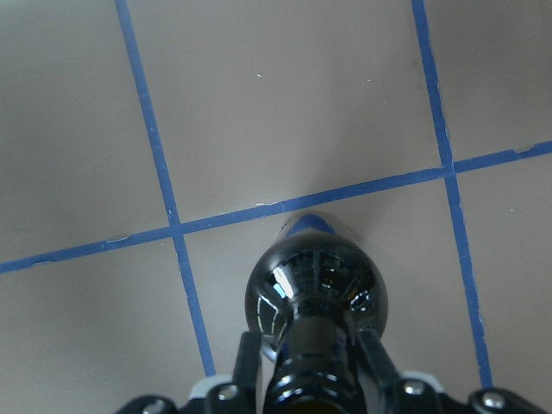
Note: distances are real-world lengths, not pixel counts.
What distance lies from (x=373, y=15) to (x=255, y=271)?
241 mm

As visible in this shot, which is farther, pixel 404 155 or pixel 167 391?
pixel 167 391

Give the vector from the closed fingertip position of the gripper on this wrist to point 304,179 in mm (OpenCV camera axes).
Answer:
(10, -81, 184)

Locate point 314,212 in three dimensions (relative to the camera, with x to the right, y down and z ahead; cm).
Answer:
(2.9, 0.7, 34.6)

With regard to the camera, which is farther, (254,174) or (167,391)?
(167,391)

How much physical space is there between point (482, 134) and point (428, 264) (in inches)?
4.60

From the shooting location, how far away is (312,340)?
0.14 m

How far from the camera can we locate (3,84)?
1.172 ft

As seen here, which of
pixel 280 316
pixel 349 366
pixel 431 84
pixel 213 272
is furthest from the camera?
pixel 213 272

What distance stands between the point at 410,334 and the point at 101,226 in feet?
0.96

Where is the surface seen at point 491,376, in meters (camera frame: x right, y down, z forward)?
(0.184, 0.151, 0.347)

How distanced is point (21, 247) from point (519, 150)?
0.45 metres

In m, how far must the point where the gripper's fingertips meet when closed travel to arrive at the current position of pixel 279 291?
0.04

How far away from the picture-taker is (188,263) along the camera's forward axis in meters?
0.36

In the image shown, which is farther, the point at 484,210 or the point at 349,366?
the point at 484,210

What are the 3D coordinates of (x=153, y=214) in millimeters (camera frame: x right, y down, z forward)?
(-115, 9, 358)

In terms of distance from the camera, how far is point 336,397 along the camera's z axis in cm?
11.5

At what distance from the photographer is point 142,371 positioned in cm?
37.3

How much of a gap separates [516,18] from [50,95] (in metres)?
0.40

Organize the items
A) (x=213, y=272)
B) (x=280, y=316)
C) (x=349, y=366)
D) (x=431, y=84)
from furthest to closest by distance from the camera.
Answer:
(x=213, y=272)
(x=431, y=84)
(x=280, y=316)
(x=349, y=366)

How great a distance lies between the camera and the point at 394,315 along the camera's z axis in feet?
1.15

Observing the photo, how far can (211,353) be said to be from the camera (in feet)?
1.20

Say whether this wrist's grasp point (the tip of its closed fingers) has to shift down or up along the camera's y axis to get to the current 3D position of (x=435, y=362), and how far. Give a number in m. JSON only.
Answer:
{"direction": "down", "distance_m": 0.079}

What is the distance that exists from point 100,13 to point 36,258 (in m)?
0.23

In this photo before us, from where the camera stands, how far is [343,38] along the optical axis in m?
0.33

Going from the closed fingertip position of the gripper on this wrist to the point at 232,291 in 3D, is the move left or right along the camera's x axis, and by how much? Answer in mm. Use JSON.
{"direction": "left", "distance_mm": 55}

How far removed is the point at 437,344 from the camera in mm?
348
